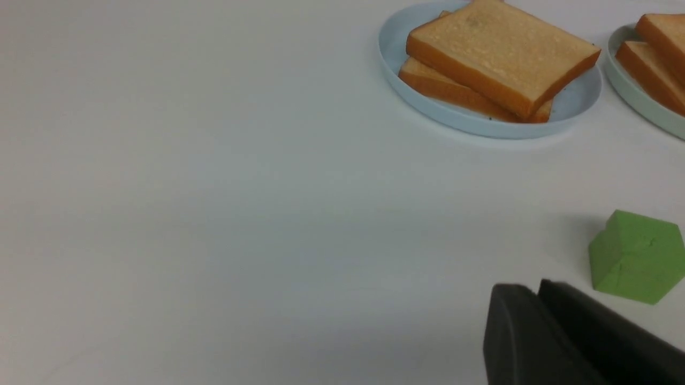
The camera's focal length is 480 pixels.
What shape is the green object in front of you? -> Roughly a cube
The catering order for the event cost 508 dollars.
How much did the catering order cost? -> 508 dollars
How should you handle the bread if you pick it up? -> Grip it gently so the soft slices aren't squashed or torn.
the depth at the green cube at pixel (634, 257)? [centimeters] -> The camera is 24.6 centimeters from the green cube at pixel (634, 257).
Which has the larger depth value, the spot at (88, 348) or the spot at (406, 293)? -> The spot at (406, 293), I'd say.
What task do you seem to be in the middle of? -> Possibly handling bread slices on plates
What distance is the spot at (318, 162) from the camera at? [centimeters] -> Approximately 32.0 centimeters.
